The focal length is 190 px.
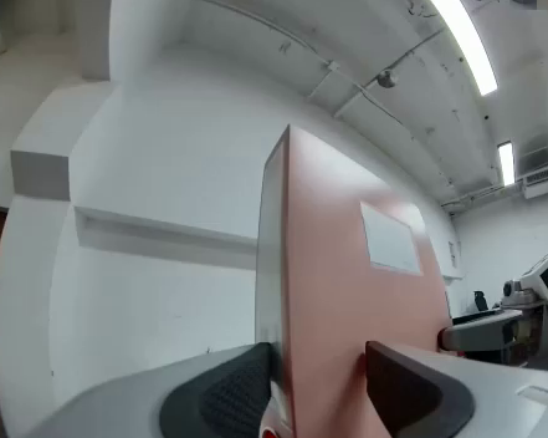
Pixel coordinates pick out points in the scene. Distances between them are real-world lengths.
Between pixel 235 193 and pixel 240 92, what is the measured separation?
1.006 m

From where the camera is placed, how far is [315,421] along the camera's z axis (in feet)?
0.186

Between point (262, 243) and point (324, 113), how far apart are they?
2.369 metres

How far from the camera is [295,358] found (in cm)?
7.3

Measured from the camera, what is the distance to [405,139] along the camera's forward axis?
2237mm

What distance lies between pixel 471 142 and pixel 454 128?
52.6cm

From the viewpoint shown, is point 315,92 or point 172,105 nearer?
point 172,105

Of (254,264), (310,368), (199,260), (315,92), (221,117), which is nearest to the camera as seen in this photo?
(310,368)

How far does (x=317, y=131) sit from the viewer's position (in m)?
1.838

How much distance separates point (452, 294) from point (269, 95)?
452.8cm

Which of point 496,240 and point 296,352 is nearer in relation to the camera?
point 296,352

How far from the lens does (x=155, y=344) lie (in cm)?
81.3

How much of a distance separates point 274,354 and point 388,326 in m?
0.074

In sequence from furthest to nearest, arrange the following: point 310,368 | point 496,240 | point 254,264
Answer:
1. point 496,240
2. point 254,264
3. point 310,368

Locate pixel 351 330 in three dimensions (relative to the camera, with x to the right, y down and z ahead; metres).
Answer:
(0.040, 0.061, 0.085)

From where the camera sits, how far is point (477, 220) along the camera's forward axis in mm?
2969

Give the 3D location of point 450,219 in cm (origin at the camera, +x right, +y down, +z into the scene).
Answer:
(443.7, -18.3, 350.6)

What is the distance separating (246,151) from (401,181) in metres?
2.443

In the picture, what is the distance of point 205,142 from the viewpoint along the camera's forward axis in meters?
1.224

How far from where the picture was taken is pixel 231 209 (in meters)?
1.121

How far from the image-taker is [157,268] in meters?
0.982

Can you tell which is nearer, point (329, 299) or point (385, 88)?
point (329, 299)

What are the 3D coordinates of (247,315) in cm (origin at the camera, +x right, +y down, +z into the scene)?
(-17.9, 57.5, 106.3)
